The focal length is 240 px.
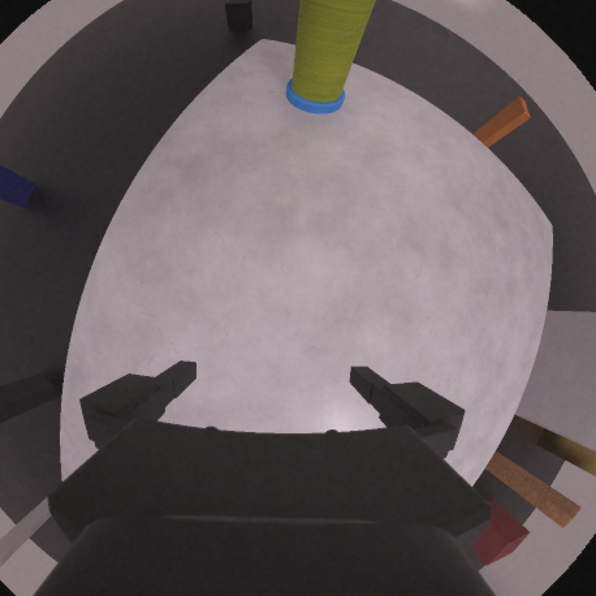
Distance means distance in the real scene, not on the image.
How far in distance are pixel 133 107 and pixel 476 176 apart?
5.340 ft

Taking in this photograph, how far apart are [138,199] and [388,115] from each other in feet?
1.33

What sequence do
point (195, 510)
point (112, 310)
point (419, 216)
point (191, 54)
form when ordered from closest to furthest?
point (195, 510) → point (112, 310) → point (419, 216) → point (191, 54)

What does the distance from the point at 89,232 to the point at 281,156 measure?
1.11 m

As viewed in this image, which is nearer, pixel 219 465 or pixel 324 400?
pixel 219 465

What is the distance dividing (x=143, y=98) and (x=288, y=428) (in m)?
1.71

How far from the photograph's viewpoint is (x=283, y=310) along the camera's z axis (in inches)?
10.71

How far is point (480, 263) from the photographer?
1.011 ft

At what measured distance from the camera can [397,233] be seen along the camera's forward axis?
0.29 m

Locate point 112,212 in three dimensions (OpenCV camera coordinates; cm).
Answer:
(-84.3, -41.4, 82.9)

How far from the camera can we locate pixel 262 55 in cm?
28.3

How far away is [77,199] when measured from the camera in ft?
2.63

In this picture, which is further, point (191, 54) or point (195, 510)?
point (191, 54)

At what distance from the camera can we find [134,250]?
254 millimetres

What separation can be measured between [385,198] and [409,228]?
5.0 centimetres

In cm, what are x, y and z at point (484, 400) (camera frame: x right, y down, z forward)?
(33.1, 16.9, 30.5)

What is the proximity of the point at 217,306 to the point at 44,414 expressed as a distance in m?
1.63

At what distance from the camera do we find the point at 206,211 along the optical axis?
266 mm

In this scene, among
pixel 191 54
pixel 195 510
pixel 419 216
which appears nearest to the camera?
pixel 195 510

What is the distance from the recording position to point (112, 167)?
2.725 ft

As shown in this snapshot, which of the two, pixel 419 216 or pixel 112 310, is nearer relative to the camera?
pixel 112 310

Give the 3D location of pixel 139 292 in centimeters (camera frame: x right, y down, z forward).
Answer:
(-19.5, -1.0, 25.3)

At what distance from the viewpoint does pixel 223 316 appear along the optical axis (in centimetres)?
26.4
